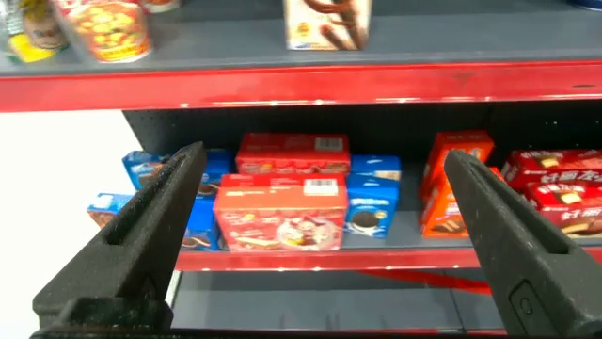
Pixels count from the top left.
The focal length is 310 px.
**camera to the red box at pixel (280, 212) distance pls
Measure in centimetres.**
Depth: 53.0 centimetres.

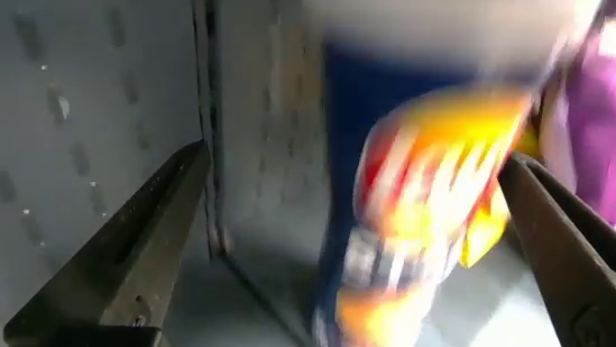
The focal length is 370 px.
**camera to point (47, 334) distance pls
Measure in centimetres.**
Depth: 6.3 centimetres.

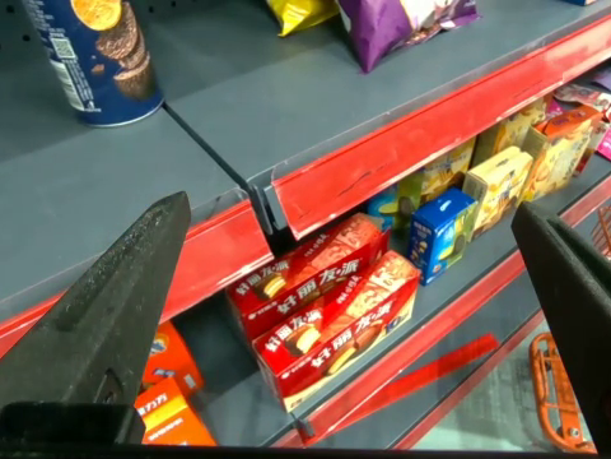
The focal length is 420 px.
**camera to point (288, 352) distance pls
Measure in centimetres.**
Depth: 50.0 centimetres.

